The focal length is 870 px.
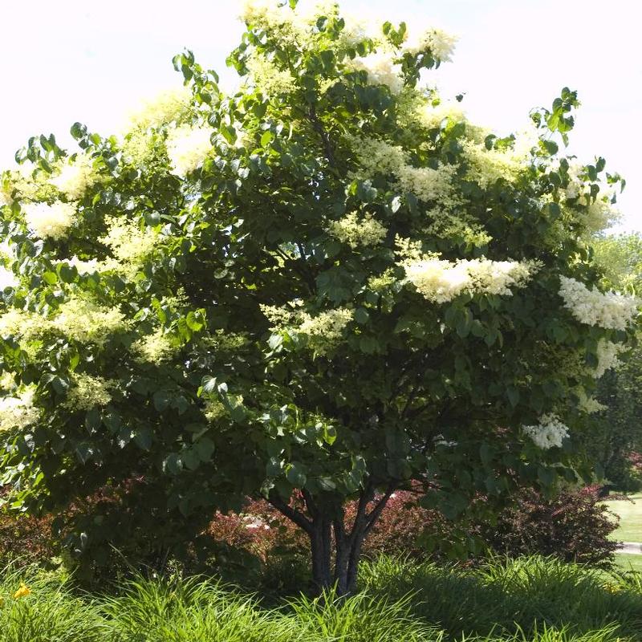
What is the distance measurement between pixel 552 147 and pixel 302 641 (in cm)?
346

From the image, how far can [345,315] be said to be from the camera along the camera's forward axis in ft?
16.9

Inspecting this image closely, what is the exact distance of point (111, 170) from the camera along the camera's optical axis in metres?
6.04

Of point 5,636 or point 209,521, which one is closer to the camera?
point 5,636

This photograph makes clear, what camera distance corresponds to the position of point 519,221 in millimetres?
5719

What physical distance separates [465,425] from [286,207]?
2.14 metres

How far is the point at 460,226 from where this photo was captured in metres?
5.39

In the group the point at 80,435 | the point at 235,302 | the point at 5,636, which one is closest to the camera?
the point at 5,636

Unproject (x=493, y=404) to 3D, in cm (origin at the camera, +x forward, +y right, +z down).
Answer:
(643, 127, 62)

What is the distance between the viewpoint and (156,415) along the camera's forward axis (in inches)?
233

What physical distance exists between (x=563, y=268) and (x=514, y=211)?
2.17 feet

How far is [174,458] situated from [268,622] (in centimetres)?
109

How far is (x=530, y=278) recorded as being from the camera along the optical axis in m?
5.77

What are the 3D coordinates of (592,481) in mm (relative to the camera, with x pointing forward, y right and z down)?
(6539, 2037, 1200)

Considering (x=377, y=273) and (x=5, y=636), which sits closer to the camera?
(x=5, y=636)

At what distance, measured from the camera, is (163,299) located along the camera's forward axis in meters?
5.41

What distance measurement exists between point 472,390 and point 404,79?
7.06 feet

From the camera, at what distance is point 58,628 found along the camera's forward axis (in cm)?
481

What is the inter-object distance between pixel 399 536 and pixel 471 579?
2388mm

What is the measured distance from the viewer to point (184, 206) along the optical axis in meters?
6.34

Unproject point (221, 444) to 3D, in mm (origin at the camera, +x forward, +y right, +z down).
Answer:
(5645, -641, 802)

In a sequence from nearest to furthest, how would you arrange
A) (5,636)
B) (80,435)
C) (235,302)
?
(5,636) < (80,435) < (235,302)

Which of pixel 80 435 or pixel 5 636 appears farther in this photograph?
pixel 80 435
